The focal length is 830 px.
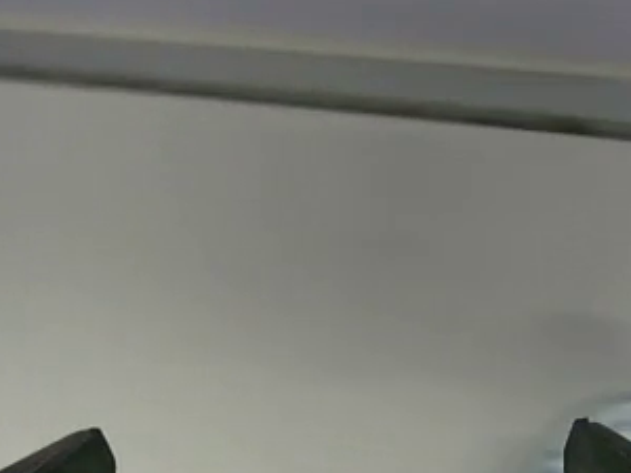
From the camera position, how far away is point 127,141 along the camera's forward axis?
1.387 feet

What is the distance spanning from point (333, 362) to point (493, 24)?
0.553ft

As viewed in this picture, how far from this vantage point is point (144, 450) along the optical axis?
348 mm

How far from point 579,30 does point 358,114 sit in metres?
0.104

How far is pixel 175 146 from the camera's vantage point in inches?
16.27

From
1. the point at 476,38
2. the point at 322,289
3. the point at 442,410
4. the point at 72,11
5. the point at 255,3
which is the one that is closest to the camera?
the point at 442,410

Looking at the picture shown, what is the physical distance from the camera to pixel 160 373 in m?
0.361

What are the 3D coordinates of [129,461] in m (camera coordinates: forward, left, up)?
(0.347, 0.079, -0.095)

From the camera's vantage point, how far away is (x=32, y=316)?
0.393 metres

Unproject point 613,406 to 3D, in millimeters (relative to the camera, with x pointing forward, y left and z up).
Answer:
(302, -112, -64)

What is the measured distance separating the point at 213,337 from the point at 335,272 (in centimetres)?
6.0

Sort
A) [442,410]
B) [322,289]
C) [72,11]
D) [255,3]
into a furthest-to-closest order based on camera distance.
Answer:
[72,11]
[255,3]
[322,289]
[442,410]

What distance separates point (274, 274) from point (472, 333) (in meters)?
0.092

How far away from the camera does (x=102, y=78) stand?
459 millimetres

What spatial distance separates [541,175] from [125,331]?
195 millimetres

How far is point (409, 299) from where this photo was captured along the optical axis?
345 millimetres

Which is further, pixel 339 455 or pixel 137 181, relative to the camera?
pixel 137 181

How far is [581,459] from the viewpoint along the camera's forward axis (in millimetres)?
134

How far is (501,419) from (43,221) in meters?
0.242

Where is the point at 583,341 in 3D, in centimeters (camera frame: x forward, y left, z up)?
(31.6, -10.4, -4.1)

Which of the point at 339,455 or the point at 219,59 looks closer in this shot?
the point at 339,455

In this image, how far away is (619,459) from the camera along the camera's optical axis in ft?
0.382
